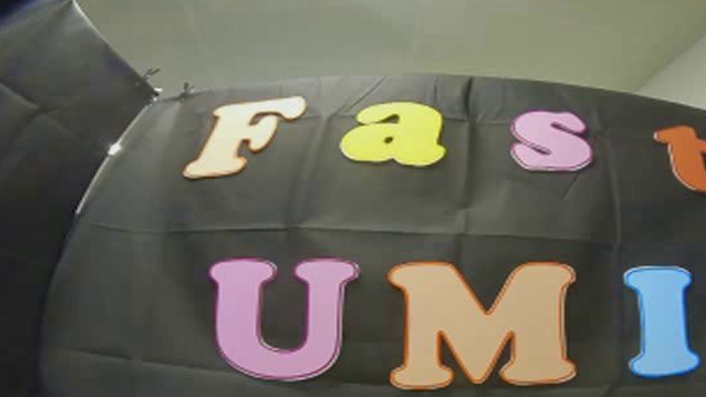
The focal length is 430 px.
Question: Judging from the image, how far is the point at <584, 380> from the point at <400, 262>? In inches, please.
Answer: 16.5 inches

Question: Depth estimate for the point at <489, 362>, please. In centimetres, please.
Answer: 61.9 centimetres

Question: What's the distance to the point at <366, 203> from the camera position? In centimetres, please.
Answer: 81.4 centimetres

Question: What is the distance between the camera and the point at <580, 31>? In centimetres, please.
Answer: 174.8 centimetres

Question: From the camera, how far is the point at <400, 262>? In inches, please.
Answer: 29.0 inches

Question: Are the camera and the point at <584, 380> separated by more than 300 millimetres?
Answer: yes

